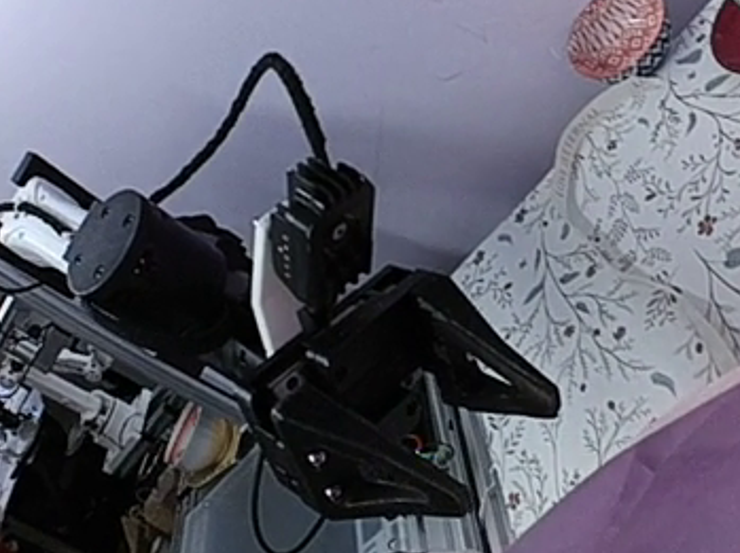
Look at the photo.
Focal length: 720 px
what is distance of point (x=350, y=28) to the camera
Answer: Approx. 69.9 cm
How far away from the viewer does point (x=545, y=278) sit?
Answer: Approx. 63.8 cm
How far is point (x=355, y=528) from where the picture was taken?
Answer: Approx. 67.2 cm
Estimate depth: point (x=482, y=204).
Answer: Approx. 81.5 cm
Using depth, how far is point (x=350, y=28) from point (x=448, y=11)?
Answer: Approx. 10.1 cm
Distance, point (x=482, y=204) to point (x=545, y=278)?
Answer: Approx. 19.9 cm
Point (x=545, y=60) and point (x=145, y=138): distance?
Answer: Approx. 44.1 cm
